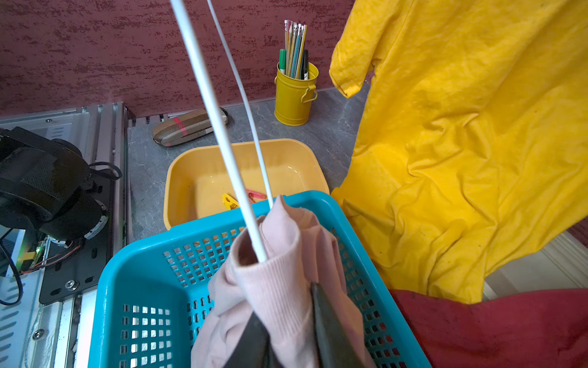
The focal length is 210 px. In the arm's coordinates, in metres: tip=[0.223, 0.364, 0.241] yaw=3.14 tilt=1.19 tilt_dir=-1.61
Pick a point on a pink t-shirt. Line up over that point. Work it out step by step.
Pink t-shirt: pixel (273, 286)
Spot straight below the gripper: (291, 297)
Gap right in the image ≈ -0.009 m
Gap up in the image ≈ -0.005 m (measured parallel to the ground, though from here the point appears above the landing spot)
Image right, in the arm's axes = (cos(yaw), sin(yaw)) = (cos(3.14), sin(3.14)) = (-1.000, 0.002)
Image up, in the arm's axes = (-sin(yaw), cos(yaw)) = (-0.002, -1.000)
Move = gap right × image right + gap up × image up = -0.009 × (-1.000, 0.002) + (-0.005) × (-0.002, -1.000) = (0.009, 0.005) m
Target = tip + move = (0.223, 0.364) + (0.009, 0.005) = (0.232, 0.369) m
Distance to move = √(0.009² + 0.005²) = 0.010 m
Already lined up (within 0.02 m)? 0.010 < 0.02, so yes
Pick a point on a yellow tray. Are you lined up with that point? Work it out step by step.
Yellow tray: pixel (204, 159)
Spot straight below the gripper: (291, 297)
Gap right in the image ≈ -0.142 m
Gap up in the image ≈ 0.245 m
Image right, in the arm's axes = (cos(yaw), sin(yaw)) = (cos(3.14), sin(3.14)) = (-1.000, 0.002)
Image up, in the arm's axes = (-sin(yaw), cos(yaw)) = (-0.002, -1.000)
Move = gap right × image right + gap up × image up = -0.142 × (-1.000, 0.002) + 0.245 × (-0.002, -1.000) = (0.142, -0.245) m
Target = tip + move = (0.223, 0.364) + (0.142, -0.245) = (0.365, 0.119) m
Distance to move = √(0.142² + (-0.245)²) = 0.283 m
Lined up (within 0.02 m)? 0.283 ≥ 0.02, so no
